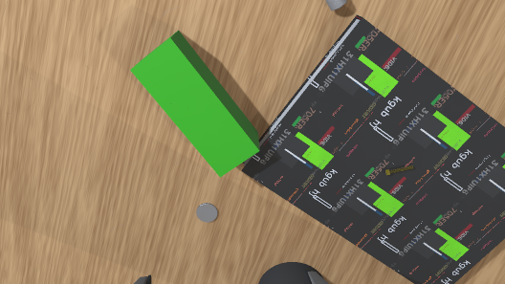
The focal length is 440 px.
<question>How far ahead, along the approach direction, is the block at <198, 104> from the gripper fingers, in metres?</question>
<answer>0.200 m</answer>
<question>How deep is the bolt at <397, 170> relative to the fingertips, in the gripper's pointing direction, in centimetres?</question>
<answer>22.1 cm</answer>
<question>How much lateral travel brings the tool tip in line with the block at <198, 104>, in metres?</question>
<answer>left by 0.020 m</answer>
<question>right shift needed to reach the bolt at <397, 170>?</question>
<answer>yes</answer>
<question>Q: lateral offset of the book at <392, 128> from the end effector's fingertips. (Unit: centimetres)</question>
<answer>right by 14.2 cm</answer>
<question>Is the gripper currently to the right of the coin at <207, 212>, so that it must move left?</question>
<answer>yes</answer>
